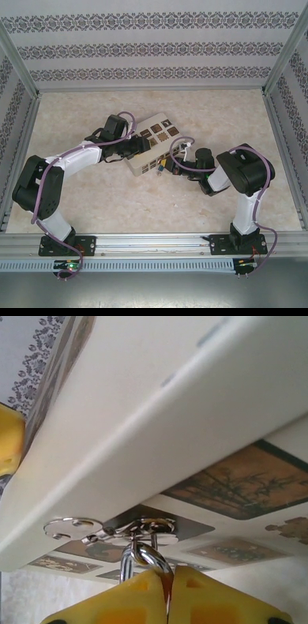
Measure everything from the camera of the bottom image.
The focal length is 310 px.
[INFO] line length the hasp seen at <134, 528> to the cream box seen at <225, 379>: 5.9 cm
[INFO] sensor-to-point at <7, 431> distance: 14.1 cm
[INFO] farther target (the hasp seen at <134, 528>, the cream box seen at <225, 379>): the hasp
